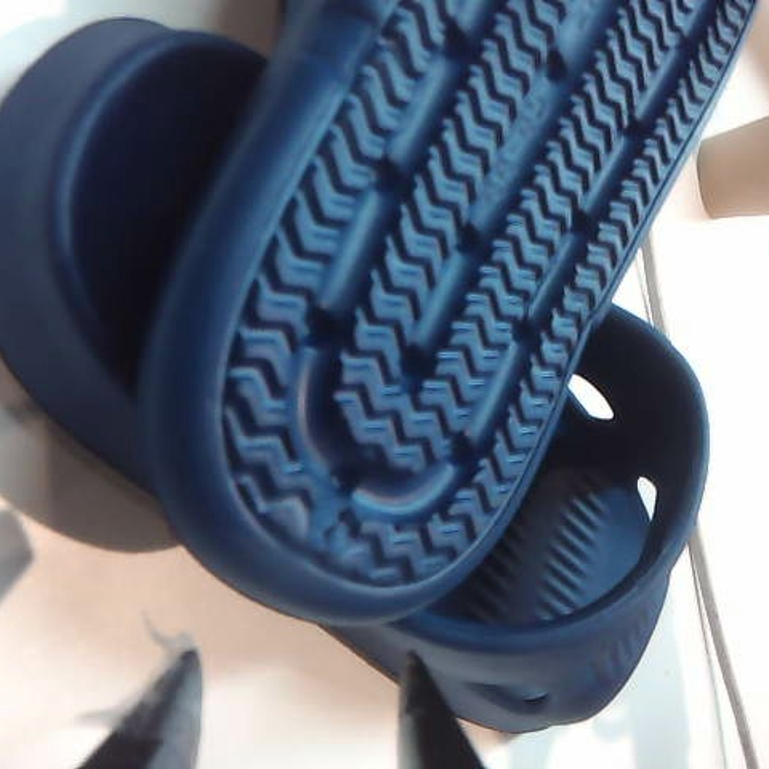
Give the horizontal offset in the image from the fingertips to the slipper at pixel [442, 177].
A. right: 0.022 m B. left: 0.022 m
A.
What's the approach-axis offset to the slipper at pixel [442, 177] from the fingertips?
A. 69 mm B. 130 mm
A.
